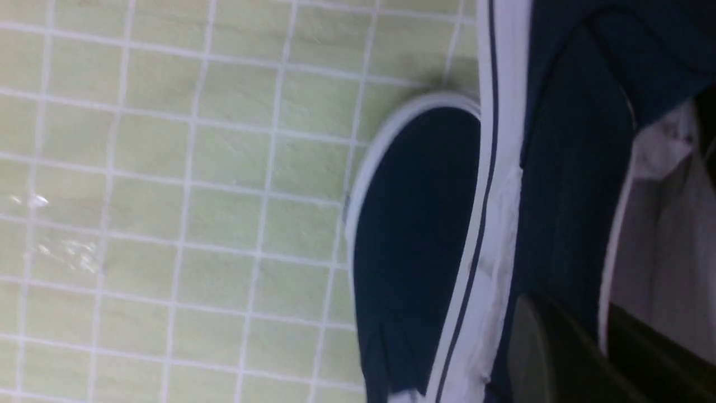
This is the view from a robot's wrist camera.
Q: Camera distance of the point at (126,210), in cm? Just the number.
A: 31.6
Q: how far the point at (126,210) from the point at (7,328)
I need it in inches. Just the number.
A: 4.5
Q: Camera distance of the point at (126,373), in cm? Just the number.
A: 33.1
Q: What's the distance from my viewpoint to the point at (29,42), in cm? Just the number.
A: 30.6
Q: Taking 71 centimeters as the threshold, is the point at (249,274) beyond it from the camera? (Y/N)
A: N
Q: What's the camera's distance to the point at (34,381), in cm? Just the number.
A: 33.3
